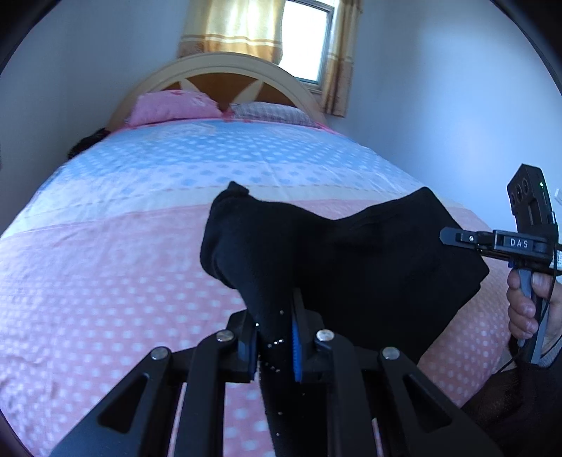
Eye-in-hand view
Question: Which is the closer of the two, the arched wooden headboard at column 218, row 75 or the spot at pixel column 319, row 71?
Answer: Of the arched wooden headboard at column 218, row 75 and the spot at pixel column 319, row 71, the lower depth value goes to the arched wooden headboard at column 218, row 75.

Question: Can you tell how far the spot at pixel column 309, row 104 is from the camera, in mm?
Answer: The camera is separated from the spot at pixel column 309, row 104 by 1564 millimeters.

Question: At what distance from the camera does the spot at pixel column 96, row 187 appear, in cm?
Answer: In this image, the depth of the spot at pixel column 96, row 187 is roughly 36.8 centimeters.

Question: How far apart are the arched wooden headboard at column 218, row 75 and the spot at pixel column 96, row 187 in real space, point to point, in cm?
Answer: Measured point to point, the arched wooden headboard at column 218, row 75 and the spot at pixel column 96, row 187 are 142.5 centimeters apart.

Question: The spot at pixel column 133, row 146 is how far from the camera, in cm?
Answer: The spot at pixel column 133, row 146 sits 64.3 centimeters from the camera.

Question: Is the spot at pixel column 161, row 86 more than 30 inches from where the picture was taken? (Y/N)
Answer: Y

